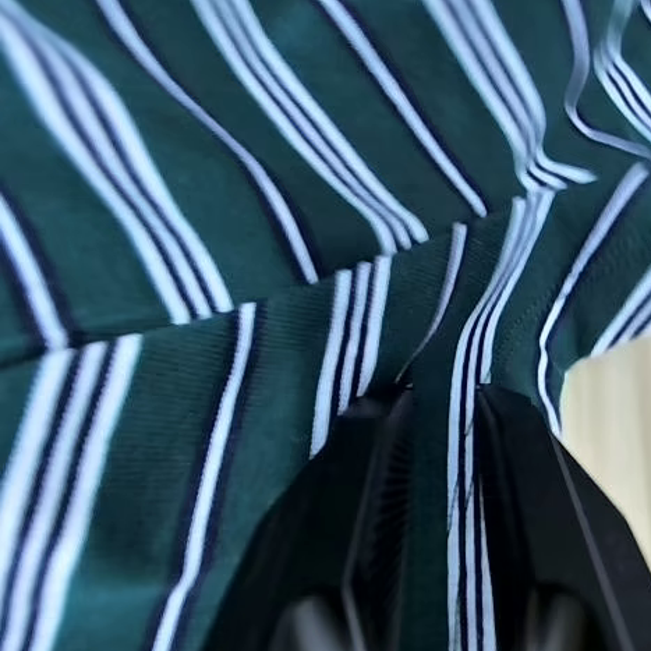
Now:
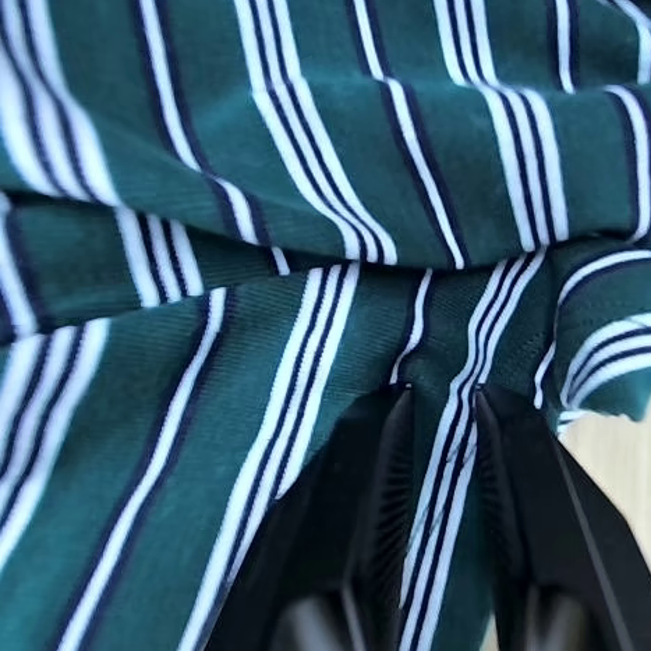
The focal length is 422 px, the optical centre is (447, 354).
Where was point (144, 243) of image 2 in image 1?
moved
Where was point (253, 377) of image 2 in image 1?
moved
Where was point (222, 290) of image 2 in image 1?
moved
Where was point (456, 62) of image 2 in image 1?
out of view
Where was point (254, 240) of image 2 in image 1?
moved
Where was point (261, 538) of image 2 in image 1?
on the gripper
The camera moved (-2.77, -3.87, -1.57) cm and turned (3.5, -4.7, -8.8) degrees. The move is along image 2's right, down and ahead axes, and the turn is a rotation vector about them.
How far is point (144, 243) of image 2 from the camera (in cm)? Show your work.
In image 1: it moved, so can't triangulate
Depth ≈ 7.5 cm
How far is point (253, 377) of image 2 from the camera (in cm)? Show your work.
In image 1: it moved, so can't triangulate
Depth ≈ 8.3 cm
